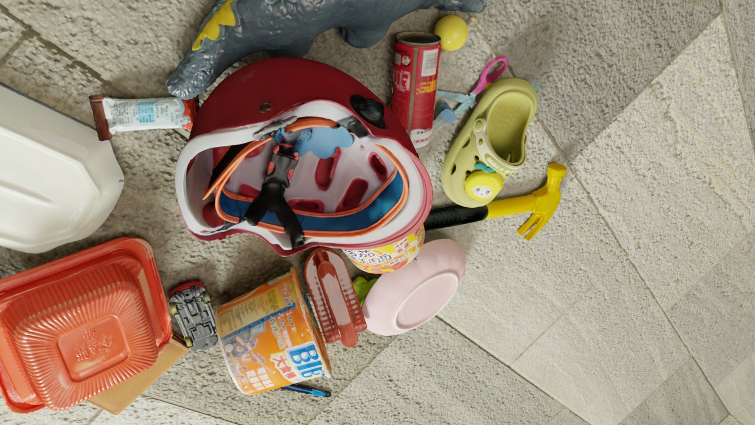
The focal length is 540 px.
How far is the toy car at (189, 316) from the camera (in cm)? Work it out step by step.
Opposite edges: (185, 282), (203, 349)
Real span parallel to the image plane ≈ 9.0 cm
Span in pixels = √((203 − 185)² + (349 − 282)²) = 69 px
Distance from the camera = focal length × real span / span in pixels = 540 × 9.0 / 69 = 70.4 cm
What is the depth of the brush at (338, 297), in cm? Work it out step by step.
Opposite edges: (316, 248), (351, 347)
Real span parallel to the image plane ≈ 14.4 cm
Span in pixels = √((351 − 316)² + (347 − 248)²) = 105 px
Distance from the camera = focal length × real span / span in pixels = 540 × 14.4 / 105 = 74.1 cm
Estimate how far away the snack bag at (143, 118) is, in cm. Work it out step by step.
Opposite edges: (93, 117), (194, 117)
Real span parallel to the image plane ≈ 10.2 cm
Span in pixels = 194 − 93 = 101 px
Distance from the camera = focal length × real span / span in pixels = 540 × 10.2 / 101 = 54.5 cm
